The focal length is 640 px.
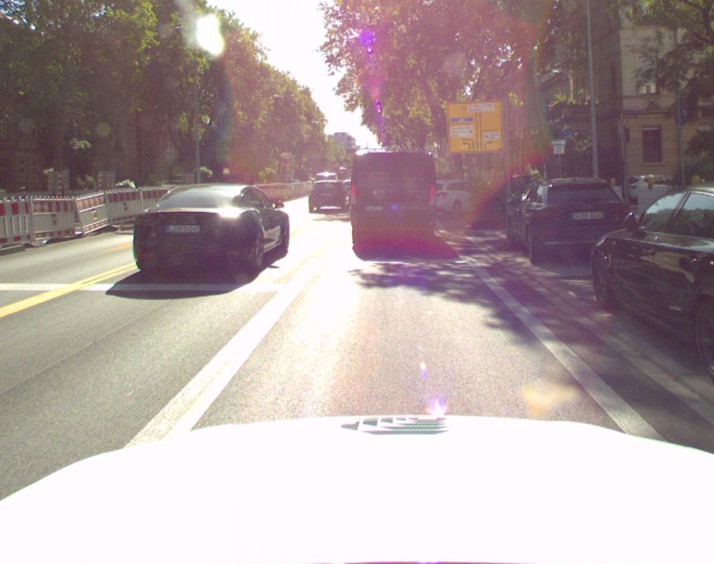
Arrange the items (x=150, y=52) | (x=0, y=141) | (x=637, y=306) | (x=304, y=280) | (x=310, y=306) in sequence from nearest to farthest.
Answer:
(x=637, y=306), (x=310, y=306), (x=304, y=280), (x=150, y=52), (x=0, y=141)

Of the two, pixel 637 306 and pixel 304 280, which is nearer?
pixel 637 306

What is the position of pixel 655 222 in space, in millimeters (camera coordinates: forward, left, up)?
(5652, -2683, 532)

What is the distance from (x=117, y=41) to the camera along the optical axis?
121 feet

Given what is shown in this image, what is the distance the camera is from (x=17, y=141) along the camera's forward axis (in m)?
54.1

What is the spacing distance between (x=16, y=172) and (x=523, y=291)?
2194 inches

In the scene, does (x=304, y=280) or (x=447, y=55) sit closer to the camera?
(x=304, y=280)

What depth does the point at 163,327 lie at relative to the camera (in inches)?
268

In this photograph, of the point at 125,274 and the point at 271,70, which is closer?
the point at 125,274

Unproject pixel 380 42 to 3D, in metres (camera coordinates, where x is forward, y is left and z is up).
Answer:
(35.63, -1.37, 13.72)

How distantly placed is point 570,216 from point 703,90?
13.0m

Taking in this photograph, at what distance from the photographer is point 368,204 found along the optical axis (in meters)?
14.6

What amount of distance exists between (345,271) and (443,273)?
5.63 ft

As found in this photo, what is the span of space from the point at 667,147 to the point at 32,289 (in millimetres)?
34381

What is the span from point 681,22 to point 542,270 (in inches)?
583

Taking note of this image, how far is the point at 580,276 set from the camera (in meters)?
9.35

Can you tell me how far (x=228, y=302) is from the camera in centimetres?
812

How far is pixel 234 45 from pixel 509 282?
6263 cm

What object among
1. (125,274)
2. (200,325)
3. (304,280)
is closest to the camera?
(200,325)

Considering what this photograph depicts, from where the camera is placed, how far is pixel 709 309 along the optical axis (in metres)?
4.60

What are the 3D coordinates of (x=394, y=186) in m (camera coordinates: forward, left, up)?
(14.52, -0.86, 2.18)

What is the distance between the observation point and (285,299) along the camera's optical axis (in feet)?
27.2

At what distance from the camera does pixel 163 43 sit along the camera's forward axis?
47.4m
